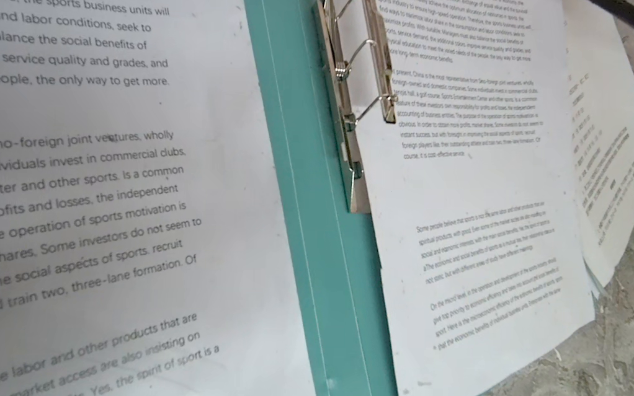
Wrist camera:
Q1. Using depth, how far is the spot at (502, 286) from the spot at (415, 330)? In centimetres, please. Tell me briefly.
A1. The distance of the spot at (502, 286) from the spot at (415, 330) is about 8.2 cm.

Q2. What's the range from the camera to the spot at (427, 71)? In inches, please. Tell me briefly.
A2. The camera is separated from the spot at (427, 71) by 9.6 in.

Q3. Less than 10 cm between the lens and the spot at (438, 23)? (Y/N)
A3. N

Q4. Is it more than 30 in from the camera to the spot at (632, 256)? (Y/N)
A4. N

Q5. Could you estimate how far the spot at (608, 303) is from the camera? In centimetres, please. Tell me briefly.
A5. The spot at (608, 303) appears at a camera distance of 35.0 cm.

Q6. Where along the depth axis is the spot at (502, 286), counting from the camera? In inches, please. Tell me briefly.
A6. The spot at (502, 286) has a depth from the camera of 10.3 in.

